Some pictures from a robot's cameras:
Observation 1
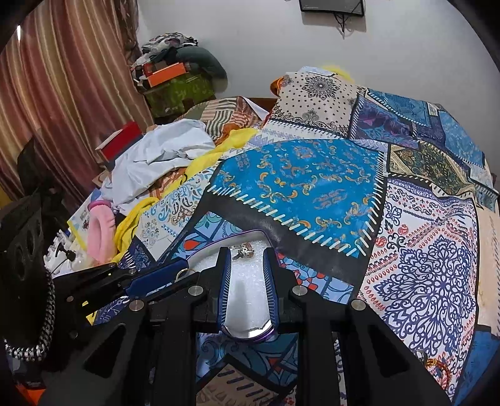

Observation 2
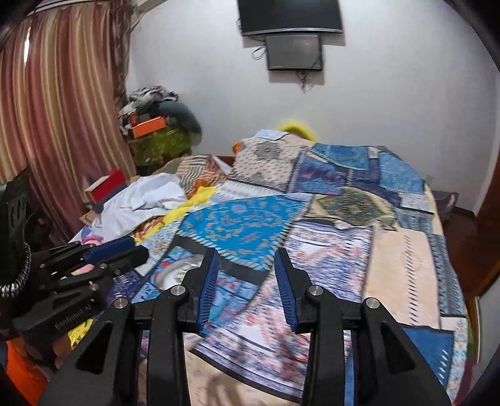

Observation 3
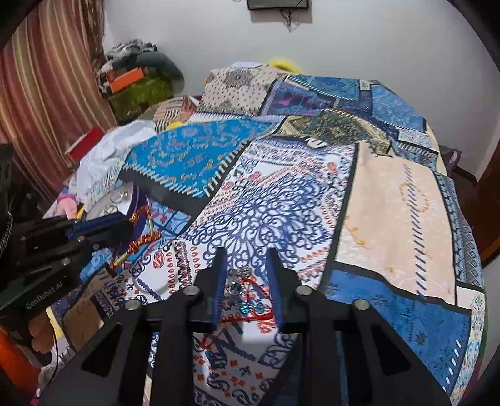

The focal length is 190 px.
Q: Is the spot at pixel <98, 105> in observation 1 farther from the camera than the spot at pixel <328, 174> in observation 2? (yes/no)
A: yes
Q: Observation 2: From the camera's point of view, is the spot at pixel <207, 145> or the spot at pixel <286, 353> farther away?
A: the spot at pixel <207, 145>
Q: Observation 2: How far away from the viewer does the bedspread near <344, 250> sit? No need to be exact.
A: 0.28 m
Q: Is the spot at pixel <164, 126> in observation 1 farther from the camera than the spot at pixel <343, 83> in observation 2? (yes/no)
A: no
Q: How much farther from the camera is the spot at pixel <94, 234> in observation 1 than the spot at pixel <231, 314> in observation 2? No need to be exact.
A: 0.23 m
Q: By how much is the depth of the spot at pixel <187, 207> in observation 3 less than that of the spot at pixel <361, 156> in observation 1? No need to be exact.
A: 0.05 m
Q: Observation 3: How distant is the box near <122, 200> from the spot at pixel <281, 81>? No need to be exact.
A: 0.57 m
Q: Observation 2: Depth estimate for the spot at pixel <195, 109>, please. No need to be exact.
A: 1.61 m
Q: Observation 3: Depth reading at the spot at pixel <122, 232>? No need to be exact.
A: 0.14 m
